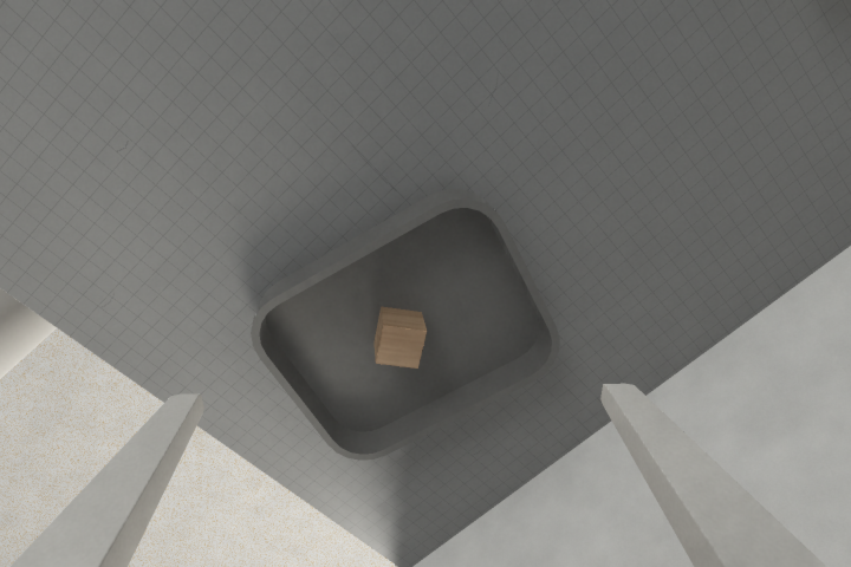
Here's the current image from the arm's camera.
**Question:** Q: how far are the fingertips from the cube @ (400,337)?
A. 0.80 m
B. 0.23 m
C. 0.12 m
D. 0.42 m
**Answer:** B

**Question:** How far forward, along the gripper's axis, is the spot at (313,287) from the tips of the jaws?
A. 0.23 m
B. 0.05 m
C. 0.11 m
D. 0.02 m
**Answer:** A

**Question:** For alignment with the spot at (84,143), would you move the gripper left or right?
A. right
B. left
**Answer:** B

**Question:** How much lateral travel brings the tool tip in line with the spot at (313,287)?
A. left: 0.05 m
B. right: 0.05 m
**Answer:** A

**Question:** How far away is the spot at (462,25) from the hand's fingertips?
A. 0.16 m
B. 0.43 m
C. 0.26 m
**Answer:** C

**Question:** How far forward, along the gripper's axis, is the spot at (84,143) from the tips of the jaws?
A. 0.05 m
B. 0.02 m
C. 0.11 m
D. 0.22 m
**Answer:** D

